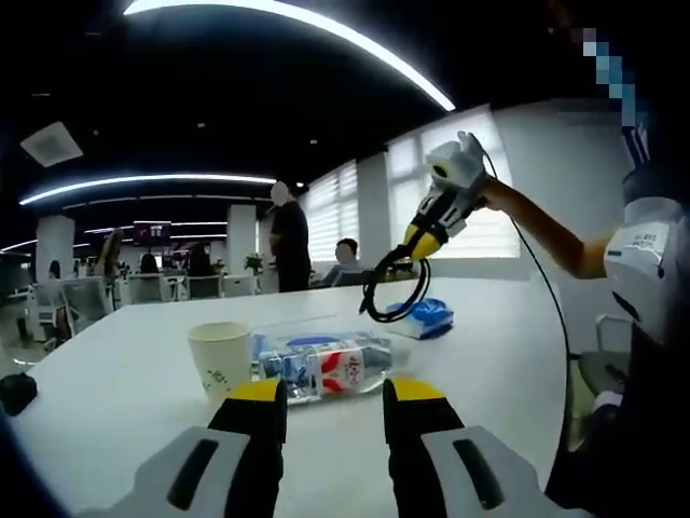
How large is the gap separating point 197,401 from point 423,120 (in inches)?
134.18

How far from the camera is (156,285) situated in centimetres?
203.7

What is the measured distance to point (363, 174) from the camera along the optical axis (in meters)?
3.46

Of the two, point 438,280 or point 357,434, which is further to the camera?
point 438,280

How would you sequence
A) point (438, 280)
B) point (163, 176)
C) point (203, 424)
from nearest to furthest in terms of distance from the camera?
point (203, 424) → point (438, 280) → point (163, 176)

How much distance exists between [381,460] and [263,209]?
18.626 feet

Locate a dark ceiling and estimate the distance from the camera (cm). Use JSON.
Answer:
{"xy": [216, 97], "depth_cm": 188.7}

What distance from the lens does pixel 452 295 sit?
85.8 centimetres

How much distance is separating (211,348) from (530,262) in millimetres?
2343

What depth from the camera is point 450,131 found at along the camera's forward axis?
85.18 inches

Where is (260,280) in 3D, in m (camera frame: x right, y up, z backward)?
(-1.196, -0.106, -3.240)

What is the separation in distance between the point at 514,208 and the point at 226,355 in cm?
43.5

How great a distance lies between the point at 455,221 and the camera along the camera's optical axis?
0.958 feet

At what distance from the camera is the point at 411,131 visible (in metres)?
2.65

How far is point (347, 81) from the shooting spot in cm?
197.7

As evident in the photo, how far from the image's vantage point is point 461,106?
190.0 cm

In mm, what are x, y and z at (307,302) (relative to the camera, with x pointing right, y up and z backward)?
(-124, -111, -841)

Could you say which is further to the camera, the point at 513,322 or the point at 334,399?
the point at 513,322
